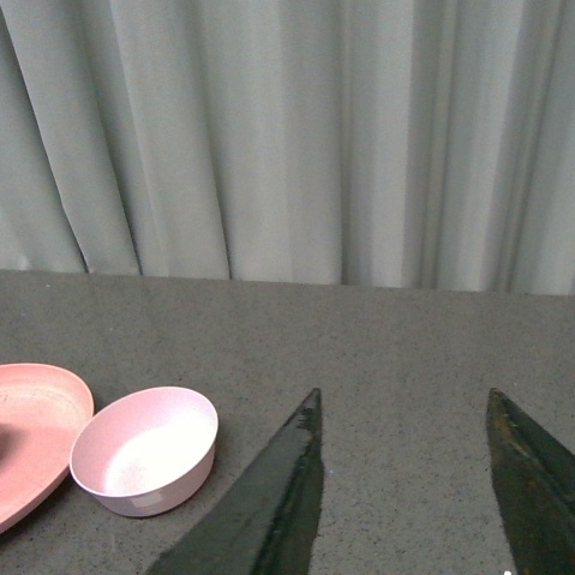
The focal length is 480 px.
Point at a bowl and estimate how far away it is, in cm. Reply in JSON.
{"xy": [143, 455], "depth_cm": 44.3}
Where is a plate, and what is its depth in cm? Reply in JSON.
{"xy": [41, 403], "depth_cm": 50.0}
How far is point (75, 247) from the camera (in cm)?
74.6
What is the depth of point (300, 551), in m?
0.07
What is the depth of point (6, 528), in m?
0.36
